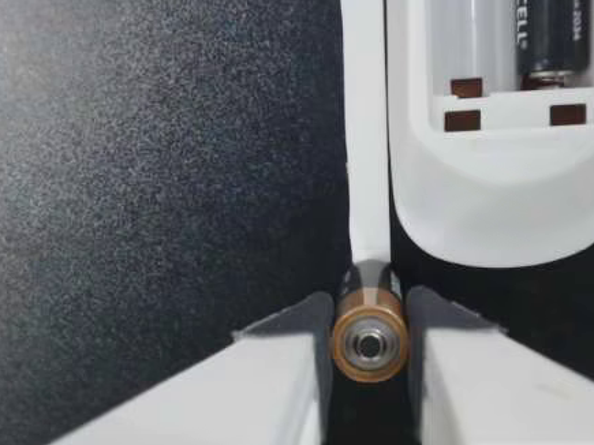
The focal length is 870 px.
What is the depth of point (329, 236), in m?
0.192
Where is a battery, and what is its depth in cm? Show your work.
Location: (552, 15)
Edge pixels: (515, 36), (589, 36)
Span in the image = 589 - 515 = 74 px
True span ≈ 1.3 cm
Depth = focal length × true span / span in the image = 870 × 1.3 / 74 = 15.3 cm
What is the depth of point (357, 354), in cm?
13.2
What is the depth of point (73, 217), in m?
0.192
